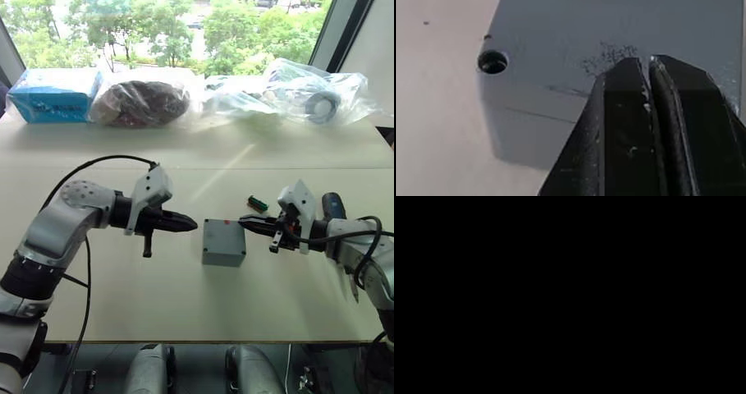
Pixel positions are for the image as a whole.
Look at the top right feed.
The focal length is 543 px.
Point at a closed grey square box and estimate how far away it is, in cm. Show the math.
Pixel: (619, 14)
Edge pixels: (488, 31), (742, 39)
Size in the image = sqrt((742 - 488)^2 + (39 - 31)^2) = 254 px
Actual size ≈ 7.2 cm
Depth = focal length * actual size / size in the image = 543 * 7.2 / 254 = 15.4 cm
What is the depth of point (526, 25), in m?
0.152
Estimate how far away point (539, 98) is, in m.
0.147
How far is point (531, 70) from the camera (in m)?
0.144
